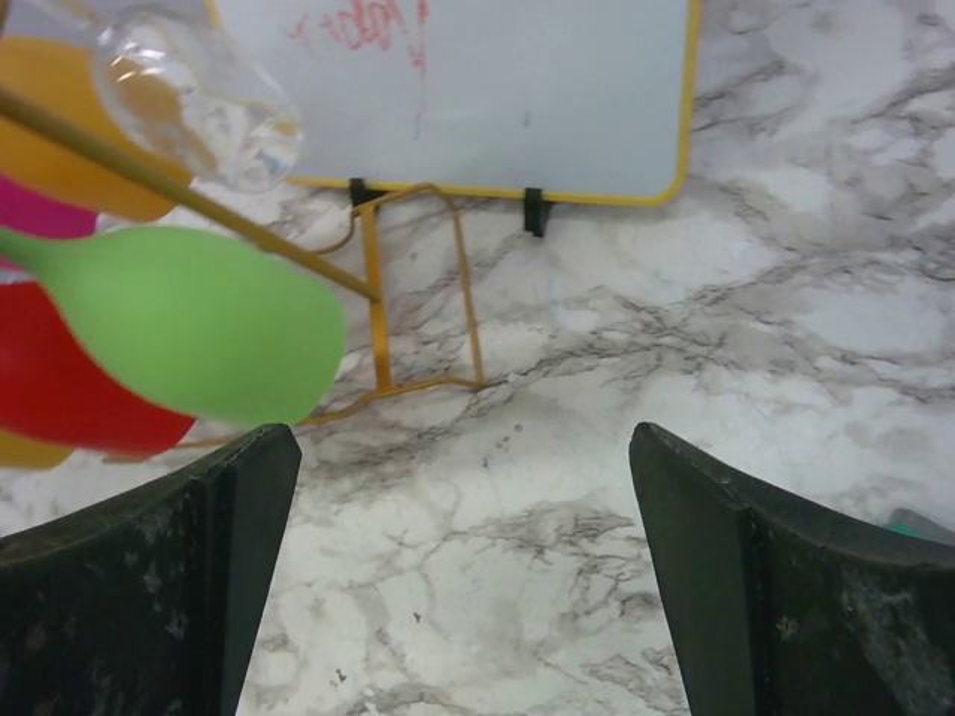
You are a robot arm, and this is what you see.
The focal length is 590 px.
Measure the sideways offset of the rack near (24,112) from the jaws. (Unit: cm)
15.0 cm to the left

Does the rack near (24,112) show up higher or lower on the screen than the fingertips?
higher

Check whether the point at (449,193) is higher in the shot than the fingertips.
yes

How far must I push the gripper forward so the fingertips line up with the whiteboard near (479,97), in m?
approx. 0.306 m

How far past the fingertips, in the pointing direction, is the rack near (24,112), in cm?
approx. 11.2 cm

